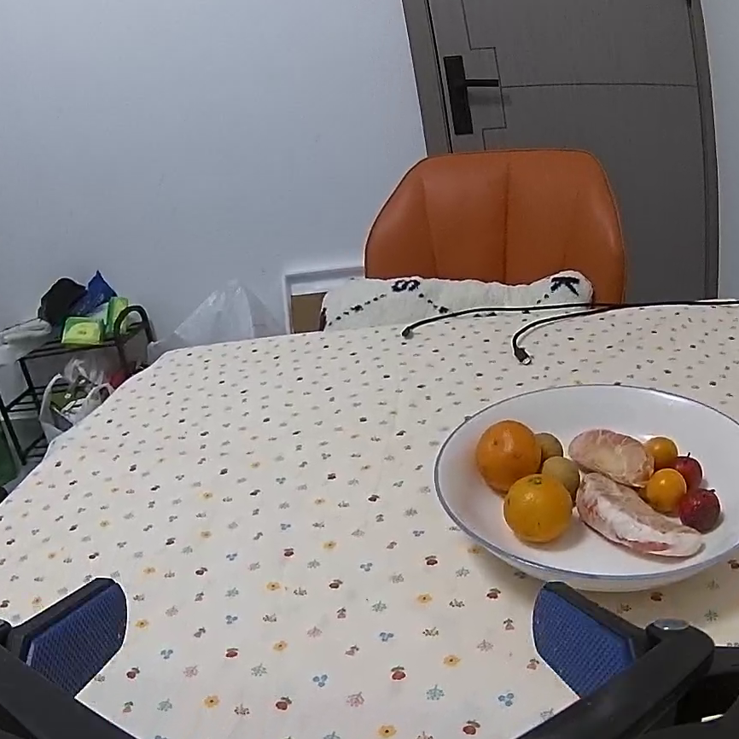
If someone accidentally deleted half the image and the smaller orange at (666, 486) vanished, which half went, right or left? Right
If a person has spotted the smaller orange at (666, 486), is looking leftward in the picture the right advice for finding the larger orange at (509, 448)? Yes
